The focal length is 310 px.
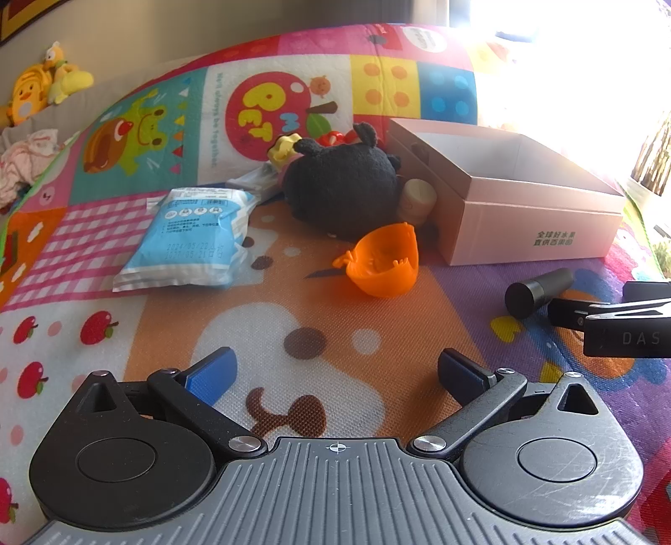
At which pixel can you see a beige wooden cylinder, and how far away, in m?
(418,200), 0.219 m

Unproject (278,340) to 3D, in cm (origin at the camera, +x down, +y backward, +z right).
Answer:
(3.4, -16.7, -3.2)

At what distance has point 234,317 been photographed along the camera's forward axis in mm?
180

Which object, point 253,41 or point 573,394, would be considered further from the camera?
point 253,41

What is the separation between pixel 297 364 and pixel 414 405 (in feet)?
0.20

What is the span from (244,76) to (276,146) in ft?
0.55

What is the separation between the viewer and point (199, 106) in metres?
0.34

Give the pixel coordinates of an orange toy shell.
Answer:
[384,262]

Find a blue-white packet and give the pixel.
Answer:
(188, 238)

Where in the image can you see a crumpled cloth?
(24, 164)

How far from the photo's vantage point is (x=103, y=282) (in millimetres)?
200

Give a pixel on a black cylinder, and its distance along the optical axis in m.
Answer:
[538, 292], 0.164 m

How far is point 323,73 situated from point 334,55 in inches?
1.52

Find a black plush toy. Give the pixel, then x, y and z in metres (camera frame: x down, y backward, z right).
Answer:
(342, 188), at (-0.062, -0.213, 0.004)

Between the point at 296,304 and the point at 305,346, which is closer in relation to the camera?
the point at 305,346

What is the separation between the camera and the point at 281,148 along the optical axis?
28.7 cm

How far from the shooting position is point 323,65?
36.0cm

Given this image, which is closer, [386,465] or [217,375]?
[386,465]

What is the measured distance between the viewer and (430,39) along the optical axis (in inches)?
15.12

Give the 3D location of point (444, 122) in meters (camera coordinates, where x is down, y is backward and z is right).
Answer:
(-0.190, -0.335, 0.133)

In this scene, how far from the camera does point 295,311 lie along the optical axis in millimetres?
185

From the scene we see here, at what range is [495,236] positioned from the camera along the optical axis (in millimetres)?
204

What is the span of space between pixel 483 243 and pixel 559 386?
14.8 cm
